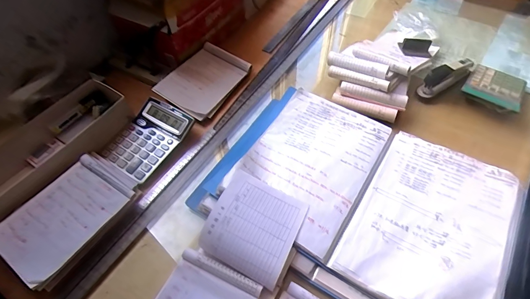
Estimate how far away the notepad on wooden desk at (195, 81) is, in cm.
74.4
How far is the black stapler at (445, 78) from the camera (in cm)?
70.0
